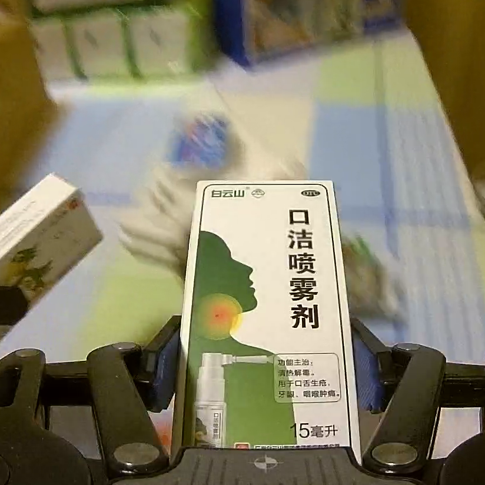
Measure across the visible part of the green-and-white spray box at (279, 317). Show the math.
Real size ≈ 4.9 cm
Edge pixels: (181, 317), (348, 317)
Apparent size = 348 − 181 = 167 px
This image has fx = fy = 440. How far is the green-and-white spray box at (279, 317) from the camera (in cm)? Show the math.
Depth = focal length × real size / apparent size = 440 × 4.9 / 167 = 12.9 cm
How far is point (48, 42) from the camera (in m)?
0.50
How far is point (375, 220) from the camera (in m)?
0.36
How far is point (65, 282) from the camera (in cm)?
32.2
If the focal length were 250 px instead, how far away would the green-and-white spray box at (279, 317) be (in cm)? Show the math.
Depth = focal length × real size / apparent size = 250 × 4.9 / 167 = 7.3 cm
